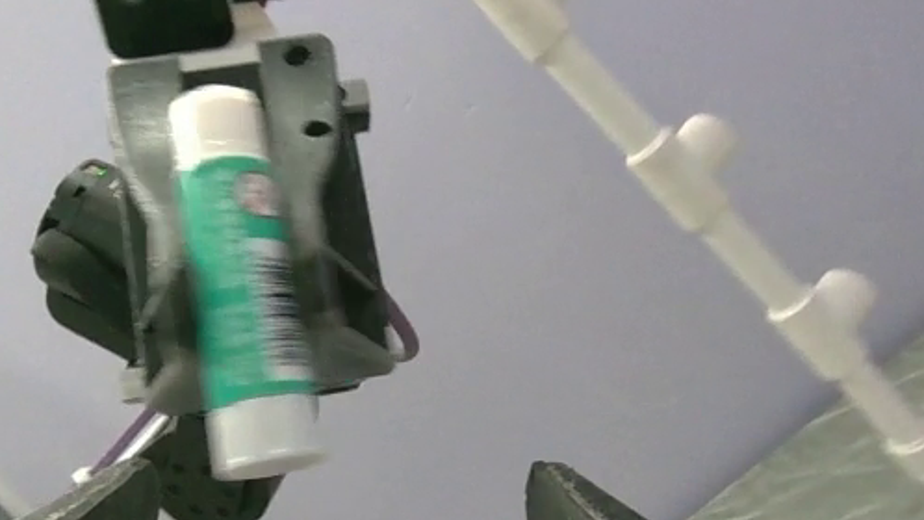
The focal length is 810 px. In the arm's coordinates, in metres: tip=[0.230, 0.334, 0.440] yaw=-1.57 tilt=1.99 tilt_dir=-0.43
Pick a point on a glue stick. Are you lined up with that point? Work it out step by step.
Glue stick: pixel (258, 377)
Going straight down, the gripper lands at: (343, 476)
Error right in the image ≈ 0.002 m
Error up in the image ≈ 0.000 m
Image right, in the arm's axes = (cos(yaw), sin(yaw)) = (cos(-1.57), sin(-1.57)) = (0.001, -1.000)
Image up, in the arm's axes = (-sin(yaw), cos(yaw)) = (1.000, 0.001)
Move = error right * image right + error up * image up = 0.002 * (0.001, -1.000) + 0.000 * (1.000, 0.001) = (0.000, -0.002) m
Target = tip + move = (0.230, 0.334) + (0.000, -0.002) = (0.230, 0.332) m
Length of the move = sqrt(0.000^2 + (-0.002)^2) = 0.002 m
Lined up (within 0.02 m)? 0.002 < 0.02, so yes
